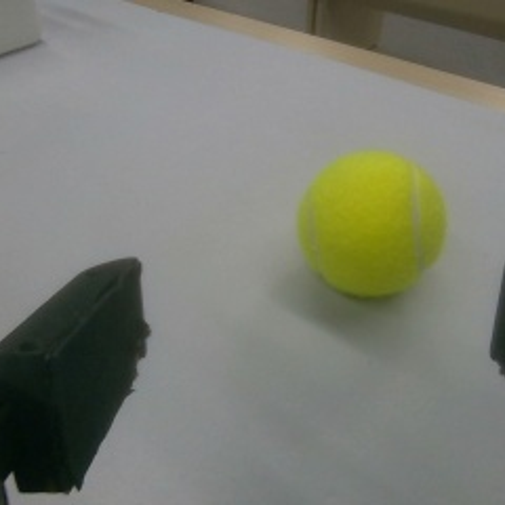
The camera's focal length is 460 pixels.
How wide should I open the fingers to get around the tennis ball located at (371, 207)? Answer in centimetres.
6.0 cm or so.

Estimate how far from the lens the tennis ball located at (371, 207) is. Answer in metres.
Around 0.188 m.

